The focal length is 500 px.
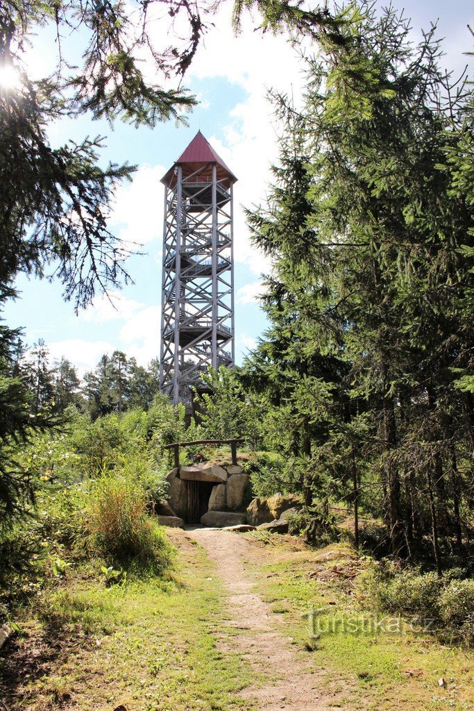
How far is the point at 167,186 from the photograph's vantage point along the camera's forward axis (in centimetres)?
3522

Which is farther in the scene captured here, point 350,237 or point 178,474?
point 178,474

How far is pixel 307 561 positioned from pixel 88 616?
3674 millimetres

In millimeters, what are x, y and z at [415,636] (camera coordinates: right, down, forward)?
(1607, 2529, 4523)

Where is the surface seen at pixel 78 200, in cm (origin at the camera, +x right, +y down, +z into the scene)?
(-119, -116, 376)

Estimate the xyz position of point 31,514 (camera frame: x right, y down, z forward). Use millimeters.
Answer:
(-1372, 1064, 3354)

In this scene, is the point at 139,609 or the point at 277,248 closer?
the point at 139,609

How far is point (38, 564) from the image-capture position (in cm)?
454

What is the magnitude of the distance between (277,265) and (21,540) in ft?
19.1

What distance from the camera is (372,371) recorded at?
636 centimetres

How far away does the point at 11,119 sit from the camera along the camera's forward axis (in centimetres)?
335

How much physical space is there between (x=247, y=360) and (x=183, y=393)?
21.9 meters

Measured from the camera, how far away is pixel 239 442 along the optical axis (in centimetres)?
1440

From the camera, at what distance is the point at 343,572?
6.48 m

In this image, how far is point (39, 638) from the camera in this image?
13.5ft

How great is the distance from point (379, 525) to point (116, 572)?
469cm

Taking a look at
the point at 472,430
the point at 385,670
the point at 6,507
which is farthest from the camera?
the point at 472,430

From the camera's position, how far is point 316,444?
8.38 meters

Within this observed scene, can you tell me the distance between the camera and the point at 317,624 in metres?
4.89

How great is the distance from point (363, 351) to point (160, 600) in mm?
3954

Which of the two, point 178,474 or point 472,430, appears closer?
point 472,430

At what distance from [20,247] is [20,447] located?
1897 millimetres

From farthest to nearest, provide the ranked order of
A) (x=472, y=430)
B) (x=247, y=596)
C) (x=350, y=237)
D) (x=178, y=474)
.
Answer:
(x=178, y=474), (x=350, y=237), (x=247, y=596), (x=472, y=430)
